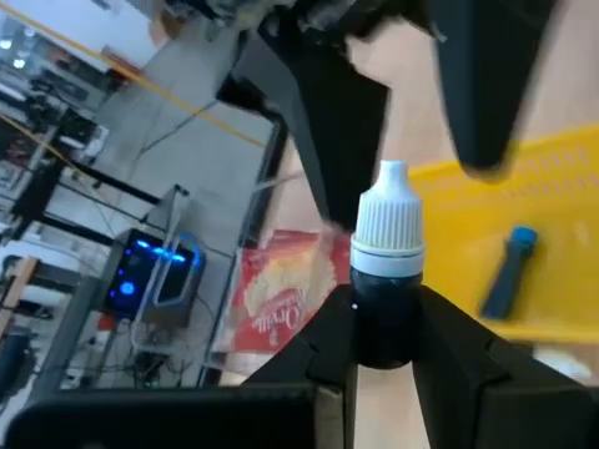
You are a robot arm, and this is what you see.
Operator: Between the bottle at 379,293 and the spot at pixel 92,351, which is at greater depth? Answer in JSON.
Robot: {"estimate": "spot at pixel 92,351"}
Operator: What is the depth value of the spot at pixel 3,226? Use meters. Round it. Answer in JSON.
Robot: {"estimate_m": 2.79}
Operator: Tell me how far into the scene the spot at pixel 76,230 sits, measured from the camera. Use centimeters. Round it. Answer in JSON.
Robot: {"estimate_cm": 301}
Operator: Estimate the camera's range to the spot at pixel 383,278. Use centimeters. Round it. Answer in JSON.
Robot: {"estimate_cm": 9}
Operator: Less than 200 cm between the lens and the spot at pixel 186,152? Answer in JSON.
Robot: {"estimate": false}
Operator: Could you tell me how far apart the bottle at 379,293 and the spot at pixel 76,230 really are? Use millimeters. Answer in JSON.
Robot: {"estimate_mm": 3315}
